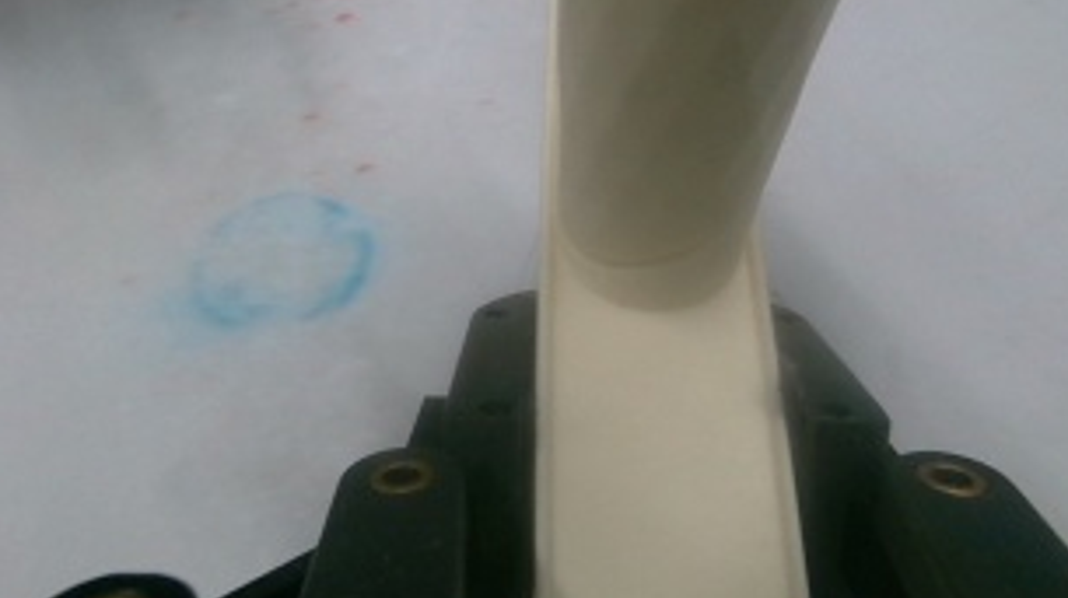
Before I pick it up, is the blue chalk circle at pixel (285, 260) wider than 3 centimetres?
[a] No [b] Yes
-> b
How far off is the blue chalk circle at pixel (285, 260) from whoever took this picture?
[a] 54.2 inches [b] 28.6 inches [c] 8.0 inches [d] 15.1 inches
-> c
